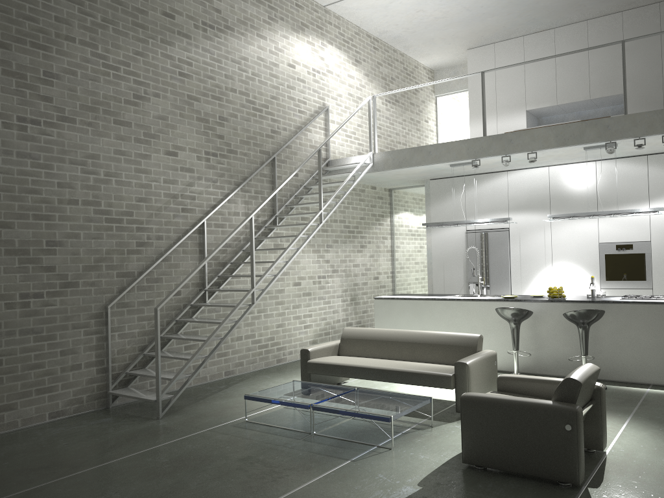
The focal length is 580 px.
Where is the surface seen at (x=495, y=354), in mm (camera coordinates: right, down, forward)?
(1767, 1137, 6205)

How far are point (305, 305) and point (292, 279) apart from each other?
1.81 feet

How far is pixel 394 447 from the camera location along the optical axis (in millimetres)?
4761

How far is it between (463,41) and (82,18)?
26.2ft

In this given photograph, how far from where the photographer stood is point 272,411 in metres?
6.01

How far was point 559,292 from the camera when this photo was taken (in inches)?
299

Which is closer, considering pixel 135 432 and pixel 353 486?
pixel 353 486

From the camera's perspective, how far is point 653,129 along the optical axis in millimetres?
7072

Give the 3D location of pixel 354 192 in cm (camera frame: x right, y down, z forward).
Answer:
(41, -103, 1060)

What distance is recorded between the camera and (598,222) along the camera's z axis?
347 inches

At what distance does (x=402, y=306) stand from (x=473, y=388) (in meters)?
3.06

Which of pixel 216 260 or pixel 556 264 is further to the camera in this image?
pixel 556 264

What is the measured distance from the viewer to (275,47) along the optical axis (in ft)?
29.3

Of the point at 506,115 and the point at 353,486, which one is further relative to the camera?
the point at 506,115

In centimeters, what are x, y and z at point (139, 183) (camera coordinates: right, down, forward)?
(-228, -78, 680)

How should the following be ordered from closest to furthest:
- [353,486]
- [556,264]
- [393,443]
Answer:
[353,486], [393,443], [556,264]

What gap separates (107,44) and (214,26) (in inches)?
71.1

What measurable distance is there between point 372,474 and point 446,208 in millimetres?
6780

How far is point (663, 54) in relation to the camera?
33.4 feet

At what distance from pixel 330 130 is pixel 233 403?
536cm

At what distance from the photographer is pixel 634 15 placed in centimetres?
1044

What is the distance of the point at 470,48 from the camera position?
40.2 ft

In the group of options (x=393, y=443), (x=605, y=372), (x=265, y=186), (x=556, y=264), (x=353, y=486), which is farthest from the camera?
(x=556, y=264)
